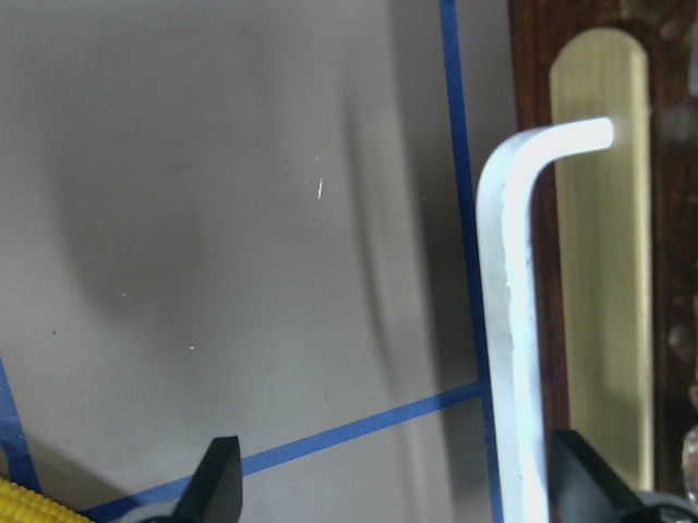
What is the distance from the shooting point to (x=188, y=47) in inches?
8.90

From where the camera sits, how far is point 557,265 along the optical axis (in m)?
0.156

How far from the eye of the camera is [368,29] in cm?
25.4

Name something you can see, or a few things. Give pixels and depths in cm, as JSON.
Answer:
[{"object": "whitish handle", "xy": [508, 315], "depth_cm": 12.6}]

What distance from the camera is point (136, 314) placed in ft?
0.771

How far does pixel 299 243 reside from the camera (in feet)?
0.844

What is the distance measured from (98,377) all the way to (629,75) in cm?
23.7

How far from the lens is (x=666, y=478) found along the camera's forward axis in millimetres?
143

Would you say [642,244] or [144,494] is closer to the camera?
[642,244]

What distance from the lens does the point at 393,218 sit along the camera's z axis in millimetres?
273

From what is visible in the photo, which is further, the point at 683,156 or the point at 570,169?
the point at 570,169

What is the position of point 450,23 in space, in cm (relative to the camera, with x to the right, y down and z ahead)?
(5.3, -12.8, 26.9)

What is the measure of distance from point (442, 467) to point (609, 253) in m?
0.211

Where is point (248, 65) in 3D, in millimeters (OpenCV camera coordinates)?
(-48, -92, 236)

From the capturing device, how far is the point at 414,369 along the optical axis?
29.2 centimetres

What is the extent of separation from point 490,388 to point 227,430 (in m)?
0.159

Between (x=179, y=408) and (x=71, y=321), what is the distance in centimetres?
6.4

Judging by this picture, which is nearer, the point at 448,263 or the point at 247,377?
the point at 247,377
